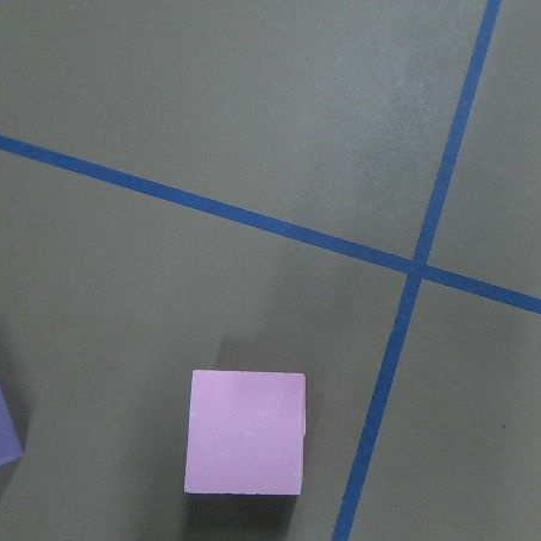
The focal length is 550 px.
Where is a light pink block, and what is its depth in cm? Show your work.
Pixel: (245, 415)
Opposite edges: (243, 494), (247, 373)
Size in pixels = √((247 - 243)² + (494 - 373)²) = 121 px
Actual size ≈ 6.2 cm
Depth = focal length × actual size / size in pixels = 550 × 6.2 / 121 = 28.2 cm
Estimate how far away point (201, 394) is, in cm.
29.3
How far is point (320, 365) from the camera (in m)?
0.36
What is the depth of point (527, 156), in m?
0.40
